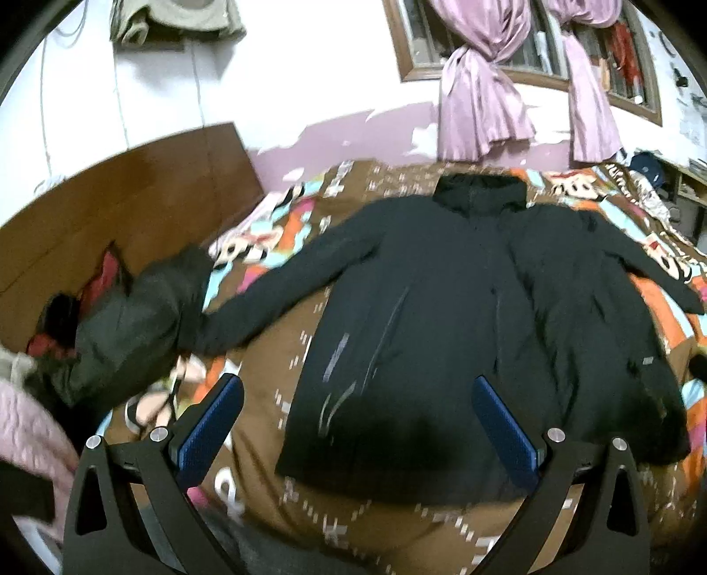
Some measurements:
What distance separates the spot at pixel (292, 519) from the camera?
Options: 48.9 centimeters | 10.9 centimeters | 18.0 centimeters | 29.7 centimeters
18.0 centimeters

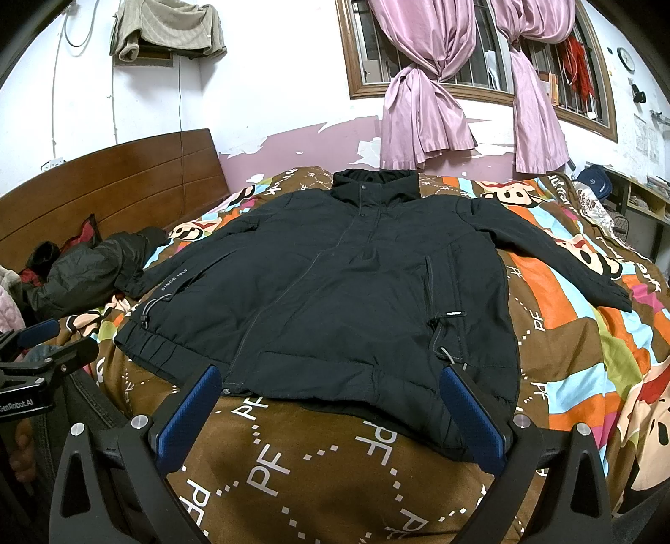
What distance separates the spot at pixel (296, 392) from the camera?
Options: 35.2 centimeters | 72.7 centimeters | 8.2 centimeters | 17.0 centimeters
17.0 centimeters

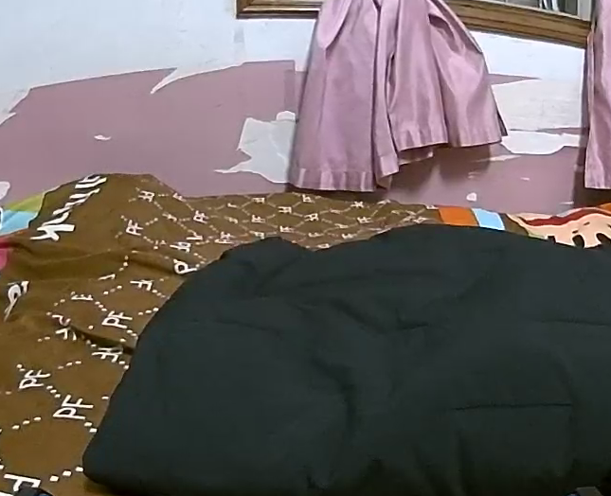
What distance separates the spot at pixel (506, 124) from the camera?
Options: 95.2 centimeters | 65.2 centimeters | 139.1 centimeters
139.1 centimeters

